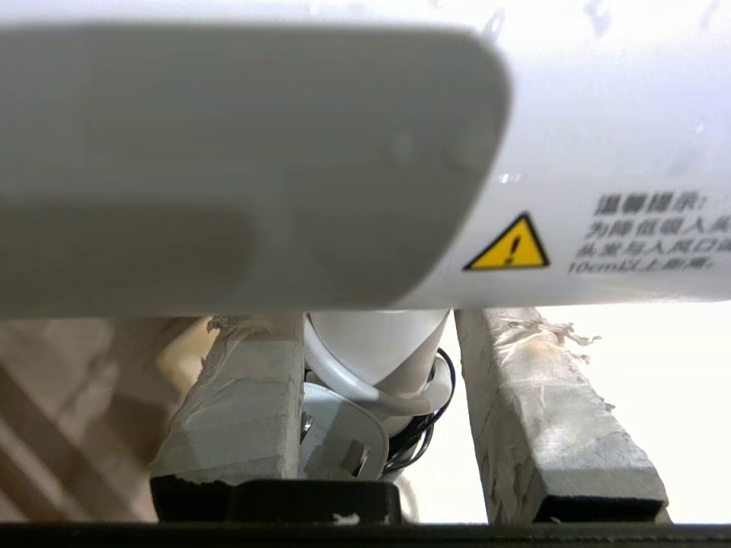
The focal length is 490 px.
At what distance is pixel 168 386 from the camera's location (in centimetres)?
74.6

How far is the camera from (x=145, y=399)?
0.74 metres

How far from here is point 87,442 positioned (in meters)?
0.71

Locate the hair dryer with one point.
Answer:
[533, 152]

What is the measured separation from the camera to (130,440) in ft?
2.39

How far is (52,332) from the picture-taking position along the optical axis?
0.71 metres

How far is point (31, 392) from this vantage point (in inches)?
27.64

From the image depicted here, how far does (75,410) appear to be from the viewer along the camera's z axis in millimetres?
714

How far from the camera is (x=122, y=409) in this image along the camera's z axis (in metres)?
0.73
